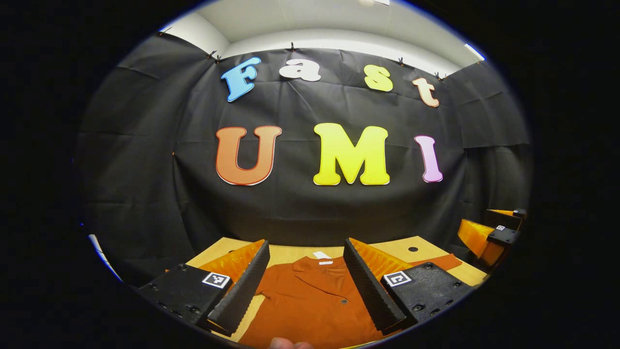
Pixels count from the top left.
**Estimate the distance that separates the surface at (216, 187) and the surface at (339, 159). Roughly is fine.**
My estimate is 56 cm.

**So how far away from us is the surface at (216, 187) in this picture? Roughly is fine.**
Approximately 61 cm.

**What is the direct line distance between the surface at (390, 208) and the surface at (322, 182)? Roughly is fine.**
I get 35 cm.

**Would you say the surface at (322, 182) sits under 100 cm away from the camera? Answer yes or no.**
yes

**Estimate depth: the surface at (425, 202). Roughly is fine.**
The surface at (425, 202) sits about 65 cm away.

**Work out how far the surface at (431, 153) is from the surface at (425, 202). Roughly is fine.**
I'd say 30 cm.

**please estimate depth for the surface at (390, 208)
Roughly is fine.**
It's about 64 cm away.

